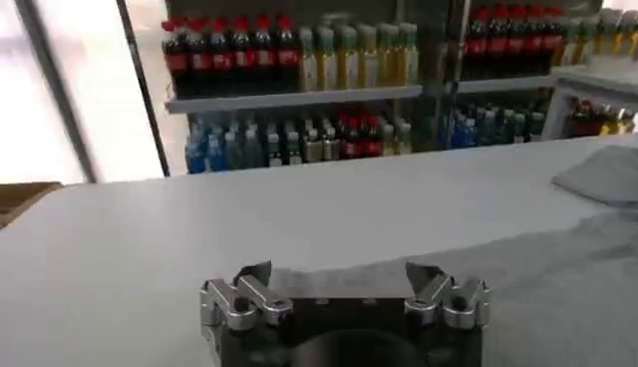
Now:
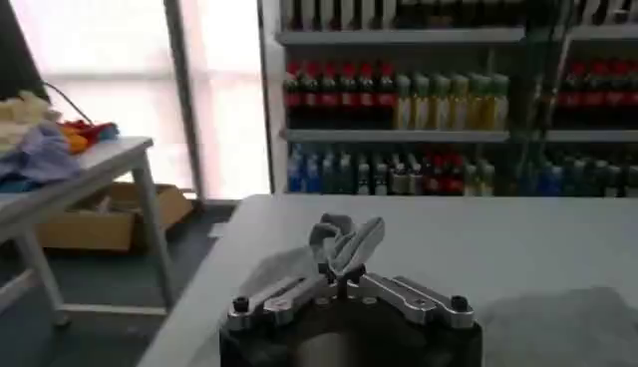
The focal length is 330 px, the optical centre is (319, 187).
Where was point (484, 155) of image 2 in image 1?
[401, 113]
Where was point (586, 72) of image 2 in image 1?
[490, 18]
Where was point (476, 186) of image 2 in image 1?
[394, 146]
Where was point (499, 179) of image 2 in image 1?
[416, 136]
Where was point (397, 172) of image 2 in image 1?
[310, 139]
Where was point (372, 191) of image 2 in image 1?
[286, 163]
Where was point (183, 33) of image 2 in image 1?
out of view
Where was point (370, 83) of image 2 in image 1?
[267, 38]
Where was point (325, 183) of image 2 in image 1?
[231, 158]
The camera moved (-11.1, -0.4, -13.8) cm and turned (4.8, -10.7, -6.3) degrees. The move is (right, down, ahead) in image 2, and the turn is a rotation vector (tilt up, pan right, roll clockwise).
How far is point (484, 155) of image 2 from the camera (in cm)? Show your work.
Match in image 1: (401, 113)
Lens distortion: small
Corrected for the turn = (401, 113) rotated by (-4.8, 10.7, 6.3) degrees = (475, 151)
Parallax in x = 475 - 484 = -9 px, too small to triangulate
Estimated depth ≈ 145.7 cm
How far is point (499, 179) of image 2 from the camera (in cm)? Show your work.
Match in image 1: (416, 136)
Lens distortion: small
Corrected for the turn = (416, 136) rotated by (-4.8, 10.7, 6.3) degrees = (490, 176)
Parallax in x = 490 - 499 = -9 px, too small to triangulate
Estimated depth ≈ 136.4 cm
